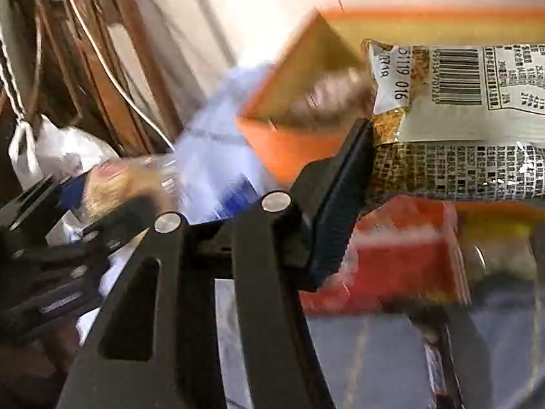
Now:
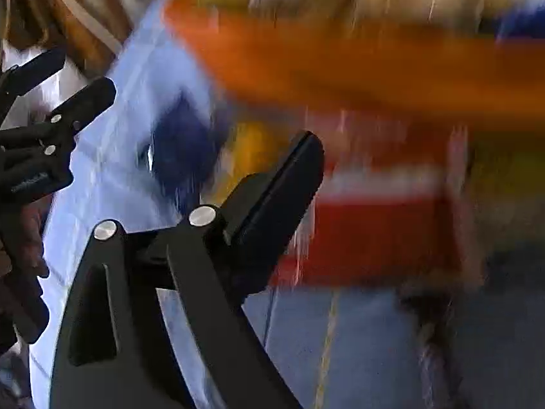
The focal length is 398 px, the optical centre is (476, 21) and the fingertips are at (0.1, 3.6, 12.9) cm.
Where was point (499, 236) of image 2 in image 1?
[479, 269]
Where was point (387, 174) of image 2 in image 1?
[402, 230]
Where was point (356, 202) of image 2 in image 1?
[381, 248]
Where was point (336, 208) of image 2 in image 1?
[368, 252]
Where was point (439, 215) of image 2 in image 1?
[439, 255]
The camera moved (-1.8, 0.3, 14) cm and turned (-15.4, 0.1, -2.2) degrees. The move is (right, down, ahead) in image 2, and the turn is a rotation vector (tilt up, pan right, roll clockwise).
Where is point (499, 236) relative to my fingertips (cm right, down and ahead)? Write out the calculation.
Same point in image 1: (479, 269)
Lens distortion: too large to triangulate
Depth ≈ 21.1 cm
Right of the camera ≈ 1.3 cm
Down from the camera ≈ 12.7 cm
From the fingertips = (right, down, depth) - fingertips = (1.3, 12.7, 21.1) - (0.1, 3.6, 12.9) = (1.2, 9.1, 8.2) cm
Would the fingertips close on that exact spot? no
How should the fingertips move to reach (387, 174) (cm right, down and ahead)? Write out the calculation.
Same point in image 1: (402, 230)
Lens distortion: too large to triangulate
Depth ≈ 22.4 cm
Right of the camera ≈ -5.4 cm
Down from the camera ≈ 9.2 cm
From the fingertips = (right, down, depth) - fingertips = (-5.4, 9.2, 22.4) - (0.1, 3.6, 12.9) = (-5.5, 5.6, 9.5) cm
Would the fingertips close on that exact spot? no
